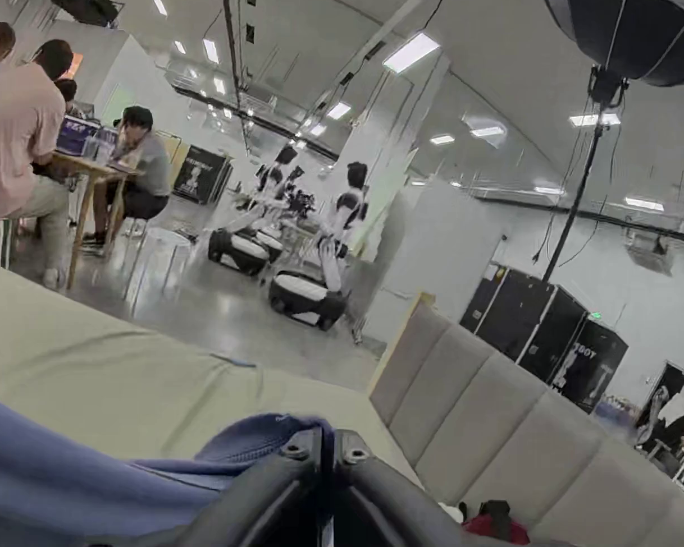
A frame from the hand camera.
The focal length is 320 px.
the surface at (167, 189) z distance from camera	2.243 m
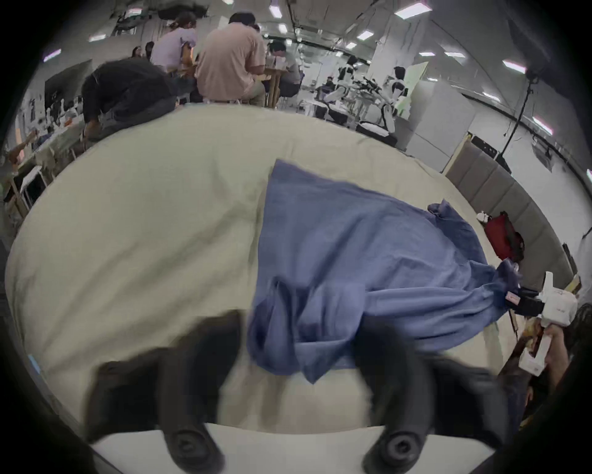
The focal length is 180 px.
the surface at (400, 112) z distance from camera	2.397 m
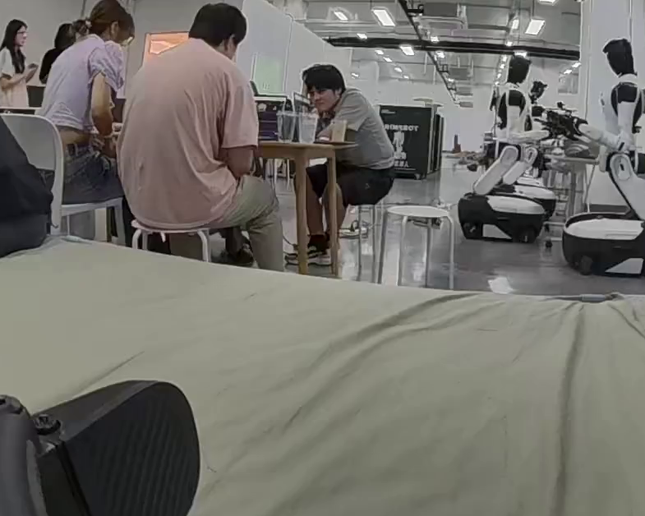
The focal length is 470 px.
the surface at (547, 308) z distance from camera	0.823 m
